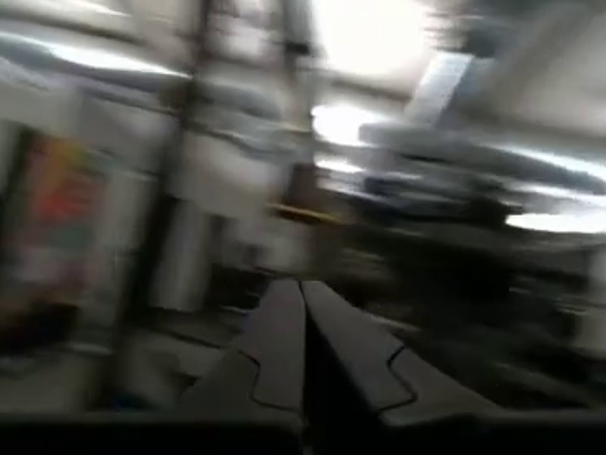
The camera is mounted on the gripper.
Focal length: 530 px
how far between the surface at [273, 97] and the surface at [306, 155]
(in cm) About 56.9 cm.
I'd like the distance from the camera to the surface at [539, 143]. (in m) About 4.778 m.
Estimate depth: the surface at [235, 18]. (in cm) About 373.5 cm.
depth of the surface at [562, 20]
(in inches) About 130.6 in.
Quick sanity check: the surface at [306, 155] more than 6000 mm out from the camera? No.
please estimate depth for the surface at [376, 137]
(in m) About 4.677 m.
